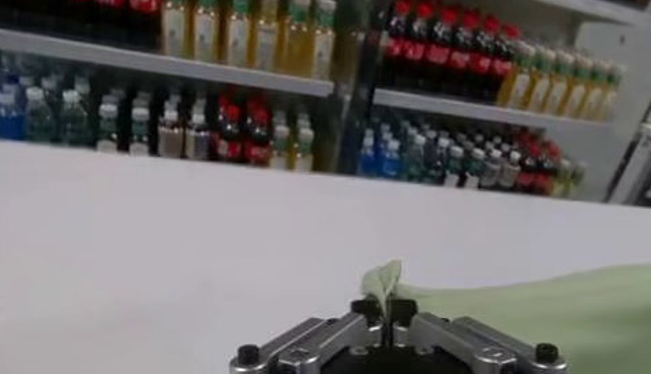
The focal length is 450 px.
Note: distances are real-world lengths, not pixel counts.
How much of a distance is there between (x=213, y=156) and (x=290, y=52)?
13.72 inches

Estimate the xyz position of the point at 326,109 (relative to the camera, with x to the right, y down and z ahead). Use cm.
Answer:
(0.6, -21.3, 126.2)

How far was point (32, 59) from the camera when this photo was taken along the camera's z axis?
4.248ft

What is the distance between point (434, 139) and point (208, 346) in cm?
120.7

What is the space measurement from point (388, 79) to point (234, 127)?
1.456ft

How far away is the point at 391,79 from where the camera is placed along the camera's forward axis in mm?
1264

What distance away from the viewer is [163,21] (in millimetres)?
1089

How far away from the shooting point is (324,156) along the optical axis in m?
1.272

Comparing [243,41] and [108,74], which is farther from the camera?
[108,74]

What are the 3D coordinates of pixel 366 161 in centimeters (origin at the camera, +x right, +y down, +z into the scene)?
(12.2, -7.3, 132.2)

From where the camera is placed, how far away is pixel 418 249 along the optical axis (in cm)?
43.8

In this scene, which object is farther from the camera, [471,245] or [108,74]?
[108,74]

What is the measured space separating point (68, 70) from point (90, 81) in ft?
0.246

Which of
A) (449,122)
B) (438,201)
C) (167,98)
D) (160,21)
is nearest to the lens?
(438,201)

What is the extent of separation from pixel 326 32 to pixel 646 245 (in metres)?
0.878

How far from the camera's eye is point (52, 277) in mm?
318

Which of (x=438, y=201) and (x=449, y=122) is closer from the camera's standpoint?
(x=438, y=201)

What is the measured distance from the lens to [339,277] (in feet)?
1.236

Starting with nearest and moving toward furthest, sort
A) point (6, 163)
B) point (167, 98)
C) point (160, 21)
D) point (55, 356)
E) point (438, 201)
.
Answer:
1. point (55, 356)
2. point (6, 163)
3. point (438, 201)
4. point (160, 21)
5. point (167, 98)

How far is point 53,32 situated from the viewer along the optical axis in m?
1.051

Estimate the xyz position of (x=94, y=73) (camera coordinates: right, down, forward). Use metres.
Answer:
(-0.638, -0.315, 1.294)

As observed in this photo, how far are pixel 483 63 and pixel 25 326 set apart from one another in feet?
4.169

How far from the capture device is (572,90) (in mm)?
1373
